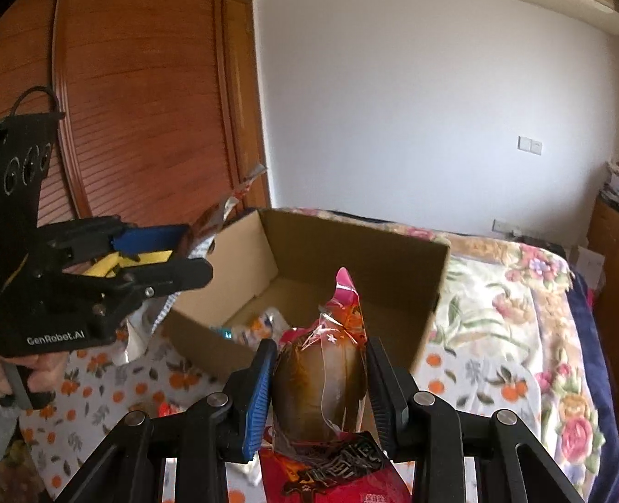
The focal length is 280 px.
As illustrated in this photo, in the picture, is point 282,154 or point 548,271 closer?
point 548,271

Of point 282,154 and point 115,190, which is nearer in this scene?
point 115,190

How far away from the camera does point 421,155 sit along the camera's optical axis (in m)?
1.70

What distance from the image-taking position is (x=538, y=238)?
1.49 m

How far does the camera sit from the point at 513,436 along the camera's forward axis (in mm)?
48

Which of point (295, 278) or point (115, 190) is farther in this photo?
point (115, 190)

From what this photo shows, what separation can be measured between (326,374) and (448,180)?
1.91 metres

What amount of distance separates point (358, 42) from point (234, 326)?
1.92 m

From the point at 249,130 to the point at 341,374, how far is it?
7.095 feet

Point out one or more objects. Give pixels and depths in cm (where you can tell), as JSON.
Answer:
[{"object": "box", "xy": [372, 263], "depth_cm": 38.5}, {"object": "wooden wardrobe", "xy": [142, 107], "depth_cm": 72.3}, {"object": "orange-patterned sheet", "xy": [487, 382], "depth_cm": 26.7}, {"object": "brown snack", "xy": [321, 382], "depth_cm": 9.1}, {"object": "red snack pack", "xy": [167, 410]}]

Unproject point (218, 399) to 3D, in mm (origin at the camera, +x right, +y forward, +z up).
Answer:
(-28, 73, -44)

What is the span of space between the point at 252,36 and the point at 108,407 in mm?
2342

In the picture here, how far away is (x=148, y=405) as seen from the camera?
0.899ft

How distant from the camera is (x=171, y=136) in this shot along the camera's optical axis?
0.86 metres

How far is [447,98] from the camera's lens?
142.8cm

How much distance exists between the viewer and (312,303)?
1.414ft

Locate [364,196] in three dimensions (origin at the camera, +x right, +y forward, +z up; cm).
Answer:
(40.2, 204.5, 40.9)

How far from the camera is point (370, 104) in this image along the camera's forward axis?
5.535ft
